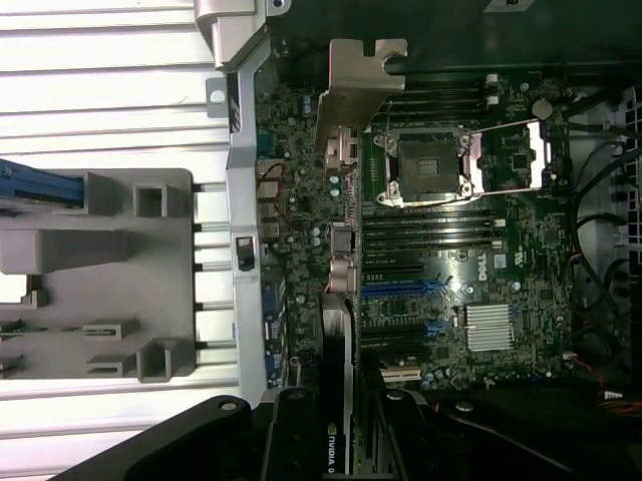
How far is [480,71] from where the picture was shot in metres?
0.374

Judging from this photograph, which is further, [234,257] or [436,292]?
[436,292]

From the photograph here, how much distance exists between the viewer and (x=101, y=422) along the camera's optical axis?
0.397 m

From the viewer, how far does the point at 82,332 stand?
0.383 meters

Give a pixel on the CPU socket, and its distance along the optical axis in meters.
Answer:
(427, 165), 0.378 meters

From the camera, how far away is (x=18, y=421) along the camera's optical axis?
0.396m

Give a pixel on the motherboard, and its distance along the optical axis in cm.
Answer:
[471,260], 38.4 cm

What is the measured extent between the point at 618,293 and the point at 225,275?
1.279 feet

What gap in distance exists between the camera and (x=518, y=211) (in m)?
0.383

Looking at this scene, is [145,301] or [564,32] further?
[145,301]

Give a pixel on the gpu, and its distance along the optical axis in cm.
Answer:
[339, 346], 14.0 cm

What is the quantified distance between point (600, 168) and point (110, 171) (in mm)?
486

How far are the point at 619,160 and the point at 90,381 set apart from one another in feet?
1.749

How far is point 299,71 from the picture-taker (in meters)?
0.357

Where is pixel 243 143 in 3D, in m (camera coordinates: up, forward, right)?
(0.062, 0.242, -0.047)

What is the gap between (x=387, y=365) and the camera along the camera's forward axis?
0.382 metres

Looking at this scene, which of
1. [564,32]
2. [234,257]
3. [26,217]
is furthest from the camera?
[26,217]

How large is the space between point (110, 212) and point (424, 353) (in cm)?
33.6

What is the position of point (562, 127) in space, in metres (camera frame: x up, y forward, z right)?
(0.116, 0.385, 0.238)

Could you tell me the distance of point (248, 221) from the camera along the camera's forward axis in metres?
0.229
